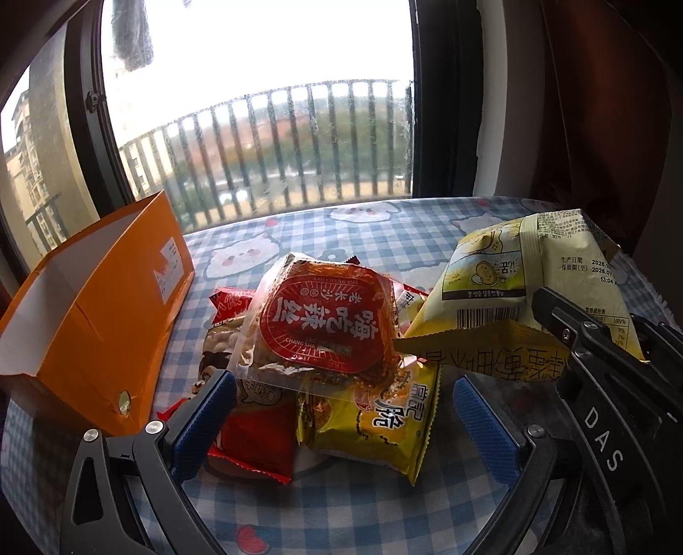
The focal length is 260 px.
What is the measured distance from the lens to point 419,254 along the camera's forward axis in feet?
0.897

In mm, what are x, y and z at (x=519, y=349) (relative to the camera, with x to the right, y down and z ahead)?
(84, 25, 104)

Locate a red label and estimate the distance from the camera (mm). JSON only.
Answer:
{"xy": [324, 316], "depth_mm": 153}

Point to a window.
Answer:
[256, 86]

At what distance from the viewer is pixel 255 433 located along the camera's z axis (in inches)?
5.07

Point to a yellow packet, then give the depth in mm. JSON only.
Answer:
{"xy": [375, 431], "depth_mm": 120}

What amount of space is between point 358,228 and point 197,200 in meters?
0.432

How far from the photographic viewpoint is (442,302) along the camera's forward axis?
13.7 centimetres

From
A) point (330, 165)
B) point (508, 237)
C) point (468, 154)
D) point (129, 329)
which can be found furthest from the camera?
point (330, 165)

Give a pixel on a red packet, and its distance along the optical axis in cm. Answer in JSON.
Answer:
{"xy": [256, 444], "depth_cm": 12.7}

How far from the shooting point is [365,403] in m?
0.131

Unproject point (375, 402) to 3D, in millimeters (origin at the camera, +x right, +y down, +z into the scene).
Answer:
(17, 56, 132)

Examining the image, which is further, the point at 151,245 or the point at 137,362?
the point at 151,245

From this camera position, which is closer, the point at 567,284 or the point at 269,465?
the point at 567,284

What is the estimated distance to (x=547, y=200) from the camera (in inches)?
15.06

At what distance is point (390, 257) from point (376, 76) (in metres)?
0.406

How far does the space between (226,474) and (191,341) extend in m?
0.127

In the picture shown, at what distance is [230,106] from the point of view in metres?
0.384

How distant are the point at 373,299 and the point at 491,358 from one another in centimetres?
7.7

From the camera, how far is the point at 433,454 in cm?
13.2

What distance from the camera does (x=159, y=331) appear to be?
0.196m
